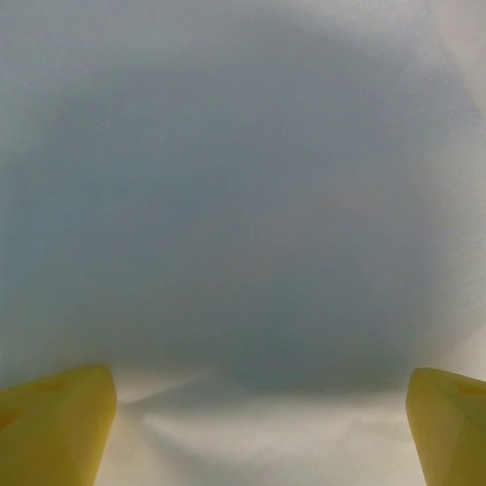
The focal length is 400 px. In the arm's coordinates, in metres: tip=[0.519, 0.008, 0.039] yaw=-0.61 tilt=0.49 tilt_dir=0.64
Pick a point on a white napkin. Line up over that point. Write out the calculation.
White napkin: pixel (248, 191)
Going straight down, the gripper lands at: (259, 387)
Error right in the image ≈ -0.003 m
Error up in the image ≈ 0.045 m
Image right, in the arm's axes = (cos(yaw), sin(yaw)) = (cos(-0.61), sin(-0.61)) = (0.820, -0.573)
Image up, in the arm's axes = (-sin(yaw), cos(yaw)) = (0.573, 0.820)
Move = error right × image right + error up × image up = -0.003 × (0.820, -0.573) + 0.045 × (0.573, 0.820) = (0.023, 0.039) m
Target = tip + move = (0.519, 0.008) + (0.023, 0.039) = (0.542, 0.047) m
Length of the move = √(0.023² + 0.039²) = 0.045 m
Lined up to begin with (within 0.02 m)? 0.045 ≥ 0.02, so no
